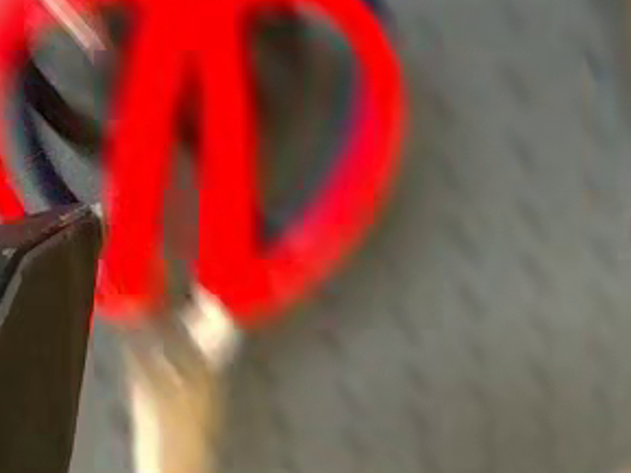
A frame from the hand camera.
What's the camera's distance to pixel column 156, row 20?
Approx. 171 mm
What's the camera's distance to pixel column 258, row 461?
Approx. 303 mm
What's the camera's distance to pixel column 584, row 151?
Approx. 260 mm
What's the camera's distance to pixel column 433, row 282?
Approx. 275 mm
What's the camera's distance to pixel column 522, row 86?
Approx. 241 mm
